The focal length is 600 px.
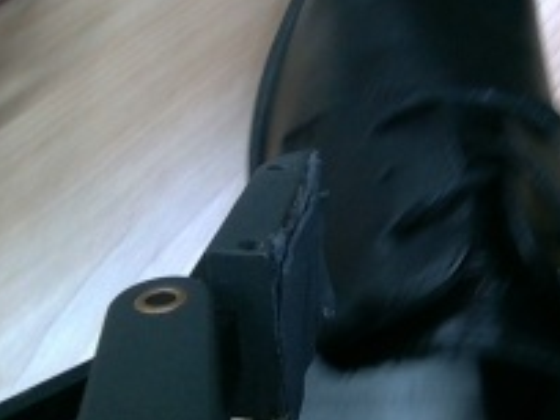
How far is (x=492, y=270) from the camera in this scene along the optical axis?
136 mm

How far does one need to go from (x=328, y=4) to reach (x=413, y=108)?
67 mm

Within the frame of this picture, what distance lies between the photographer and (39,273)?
220mm

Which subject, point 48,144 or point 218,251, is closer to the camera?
point 218,251

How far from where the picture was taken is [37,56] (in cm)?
24.1

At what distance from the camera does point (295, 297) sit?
0.283 ft

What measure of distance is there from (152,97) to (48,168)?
0.044m

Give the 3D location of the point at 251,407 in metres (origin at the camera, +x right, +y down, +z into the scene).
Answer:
(-0.003, 0.027, 0.083)

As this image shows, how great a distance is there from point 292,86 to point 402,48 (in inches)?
1.68

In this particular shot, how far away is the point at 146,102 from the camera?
234 millimetres

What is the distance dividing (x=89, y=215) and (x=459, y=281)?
0.460ft

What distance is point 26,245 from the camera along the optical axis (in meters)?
0.223

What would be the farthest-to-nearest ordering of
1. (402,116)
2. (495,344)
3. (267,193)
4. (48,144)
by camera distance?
1. (48,144)
2. (402,116)
3. (495,344)
4. (267,193)

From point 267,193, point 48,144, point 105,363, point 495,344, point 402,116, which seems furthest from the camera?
point 48,144

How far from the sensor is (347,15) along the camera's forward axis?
0.214m

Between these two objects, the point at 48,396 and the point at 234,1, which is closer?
the point at 48,396

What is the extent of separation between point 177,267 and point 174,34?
0.091m

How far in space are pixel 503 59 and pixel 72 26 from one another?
163 millimetres

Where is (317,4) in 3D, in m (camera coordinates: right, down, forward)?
(0.015, -0.079, 0.227)

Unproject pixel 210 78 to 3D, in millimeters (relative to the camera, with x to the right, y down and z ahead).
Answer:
(-25, -51, 235)

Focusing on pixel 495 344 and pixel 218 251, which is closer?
pixel 218 251

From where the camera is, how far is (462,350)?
132 mm

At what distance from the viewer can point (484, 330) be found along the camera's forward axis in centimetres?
12.9
